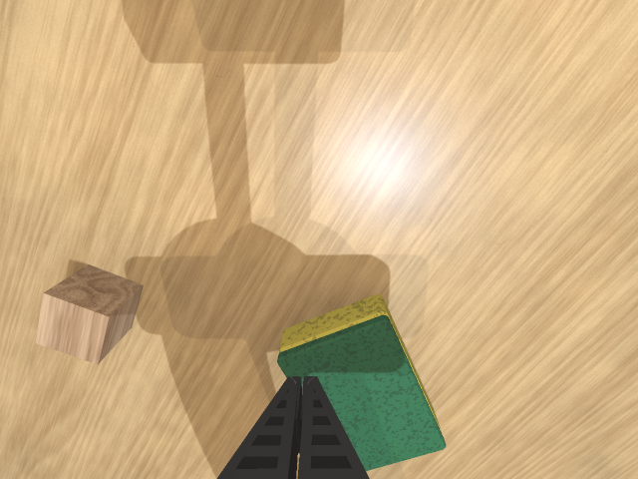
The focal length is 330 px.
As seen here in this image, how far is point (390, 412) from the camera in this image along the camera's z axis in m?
0.172

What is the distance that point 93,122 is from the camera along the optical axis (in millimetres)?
151

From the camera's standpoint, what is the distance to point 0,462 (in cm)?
23.5

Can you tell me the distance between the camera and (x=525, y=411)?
0.203m

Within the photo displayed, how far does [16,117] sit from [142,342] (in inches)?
5.01

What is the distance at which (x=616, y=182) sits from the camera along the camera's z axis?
15.3 cm

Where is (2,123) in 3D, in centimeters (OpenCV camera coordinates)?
(-14.4, -5.3, 15.2)

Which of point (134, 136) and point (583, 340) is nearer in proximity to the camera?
point (134, 136)

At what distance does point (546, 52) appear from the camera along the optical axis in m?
0.135

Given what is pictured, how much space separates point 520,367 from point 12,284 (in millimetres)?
287

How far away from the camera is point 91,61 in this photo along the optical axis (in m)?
0.142

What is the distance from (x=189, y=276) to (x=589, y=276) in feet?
0.676

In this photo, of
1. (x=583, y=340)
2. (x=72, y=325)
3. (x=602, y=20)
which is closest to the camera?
(x=602, y=20)

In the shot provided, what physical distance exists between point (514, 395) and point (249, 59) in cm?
23.0

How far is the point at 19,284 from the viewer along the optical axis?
18.2cm

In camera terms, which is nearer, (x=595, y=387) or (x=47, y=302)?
(x=47, y=302)

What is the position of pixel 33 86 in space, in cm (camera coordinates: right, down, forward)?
(-12.5, -6.7, 14.6)
